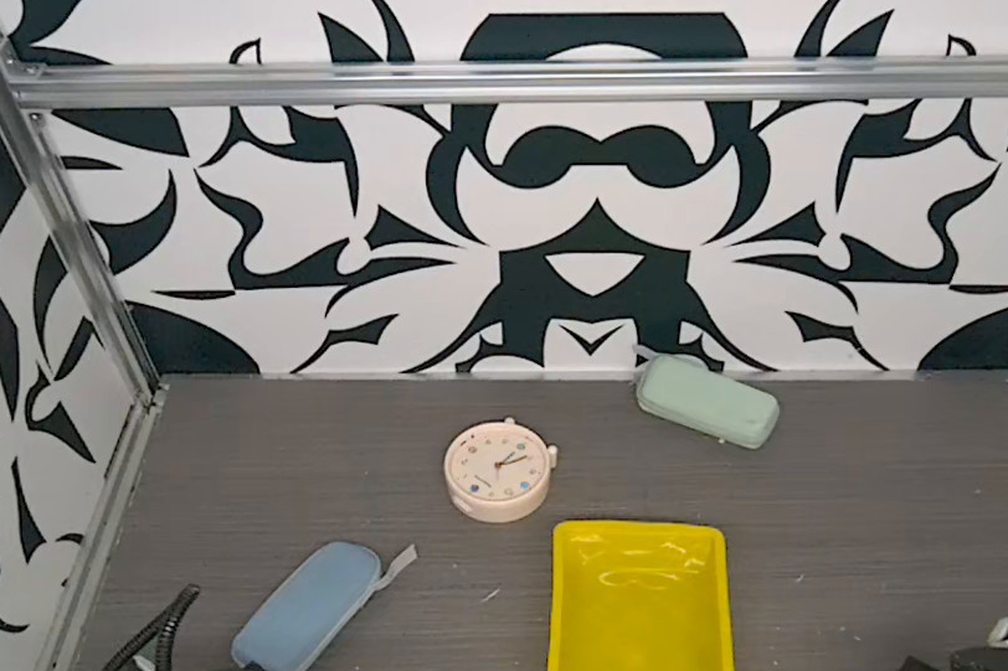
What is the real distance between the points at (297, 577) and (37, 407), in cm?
34.7
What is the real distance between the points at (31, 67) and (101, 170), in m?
0.124
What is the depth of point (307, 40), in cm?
94.2
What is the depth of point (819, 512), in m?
1.104
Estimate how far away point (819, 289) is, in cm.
117.3
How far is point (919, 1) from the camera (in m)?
0.913
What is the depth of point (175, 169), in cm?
104.7
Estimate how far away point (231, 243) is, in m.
1.120
